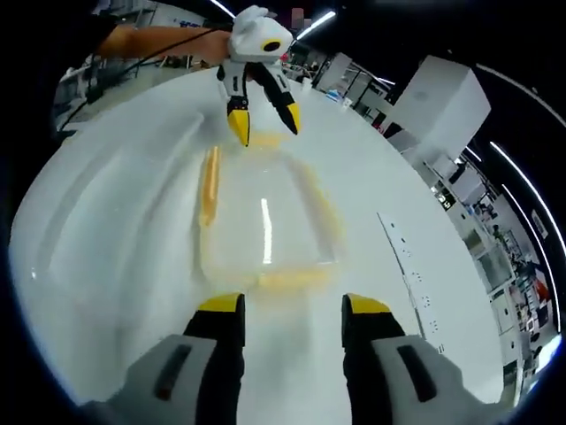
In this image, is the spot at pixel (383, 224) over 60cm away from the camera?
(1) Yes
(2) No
2
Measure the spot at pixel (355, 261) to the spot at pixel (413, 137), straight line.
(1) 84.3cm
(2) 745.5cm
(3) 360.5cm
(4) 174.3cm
4
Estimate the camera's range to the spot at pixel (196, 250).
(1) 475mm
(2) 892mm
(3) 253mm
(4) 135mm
4
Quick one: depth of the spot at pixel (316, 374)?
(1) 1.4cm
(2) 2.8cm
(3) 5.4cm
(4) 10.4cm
4
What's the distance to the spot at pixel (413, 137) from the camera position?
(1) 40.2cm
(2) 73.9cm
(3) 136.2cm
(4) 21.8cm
3
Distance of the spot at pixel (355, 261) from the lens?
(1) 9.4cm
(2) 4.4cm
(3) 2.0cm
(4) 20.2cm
4
